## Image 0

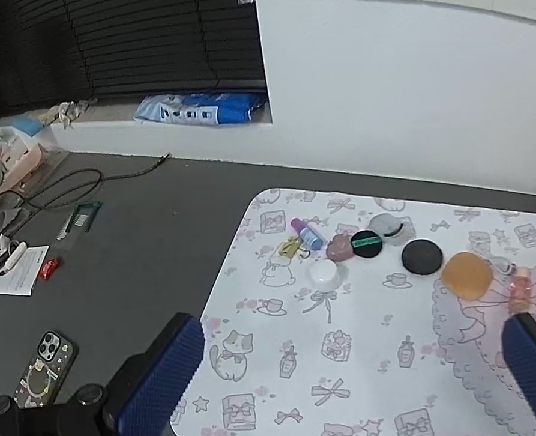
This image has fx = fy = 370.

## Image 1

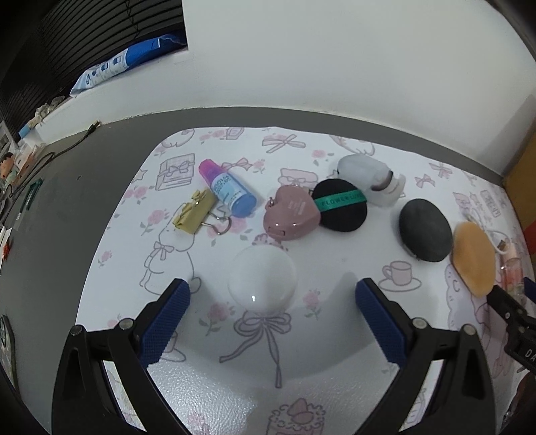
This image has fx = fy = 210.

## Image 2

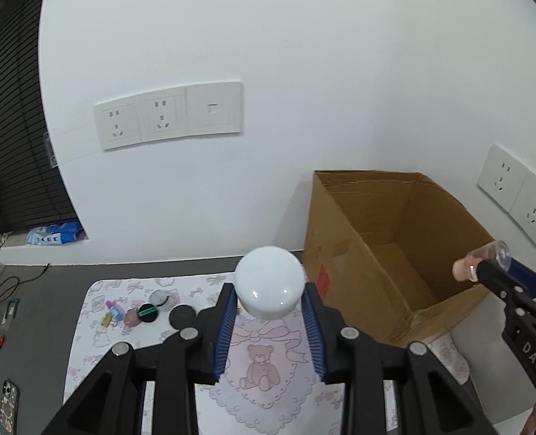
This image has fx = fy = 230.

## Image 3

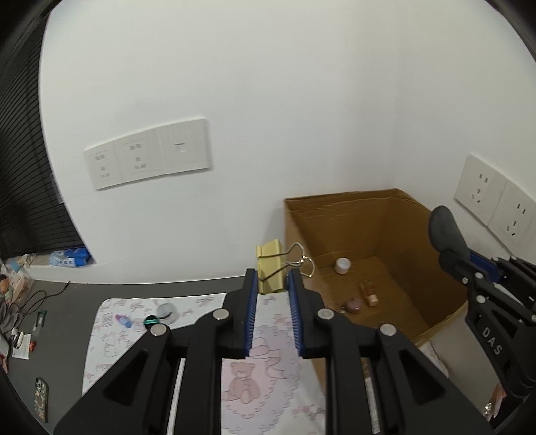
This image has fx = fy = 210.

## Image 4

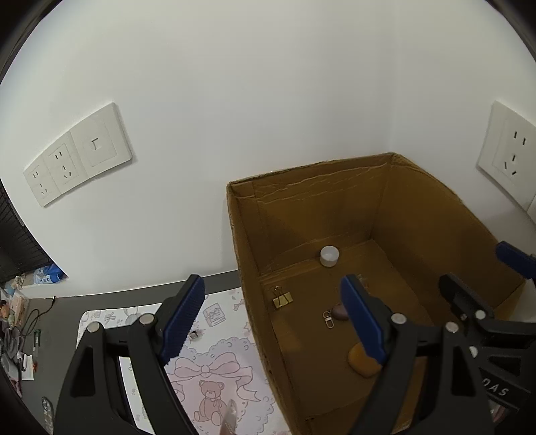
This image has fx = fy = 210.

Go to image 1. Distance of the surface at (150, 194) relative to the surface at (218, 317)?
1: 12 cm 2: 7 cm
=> 1
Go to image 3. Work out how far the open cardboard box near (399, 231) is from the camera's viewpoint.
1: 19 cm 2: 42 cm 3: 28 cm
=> 2
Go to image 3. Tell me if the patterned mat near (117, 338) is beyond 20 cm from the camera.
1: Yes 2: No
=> 1
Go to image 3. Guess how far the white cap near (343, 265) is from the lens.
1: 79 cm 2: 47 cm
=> 2
